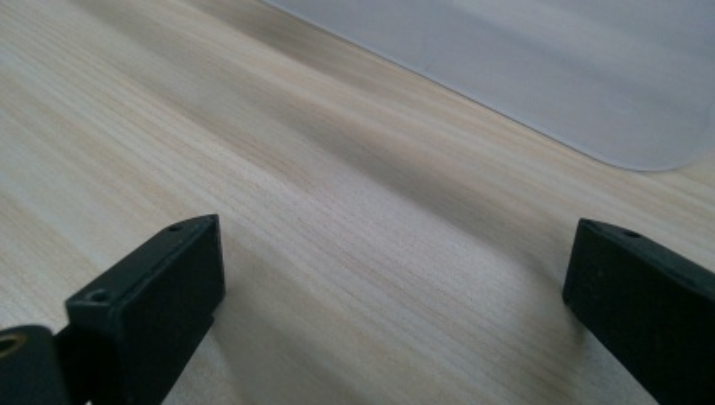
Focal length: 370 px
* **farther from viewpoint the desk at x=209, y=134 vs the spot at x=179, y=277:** The desk at x=209, y=134.
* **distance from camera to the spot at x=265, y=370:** 90 mm.
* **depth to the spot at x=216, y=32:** 147 mm.
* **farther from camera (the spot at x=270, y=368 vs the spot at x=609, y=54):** The spot at x=609, y=54.
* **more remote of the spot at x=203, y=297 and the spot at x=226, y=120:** The spot at x=226, y=120.
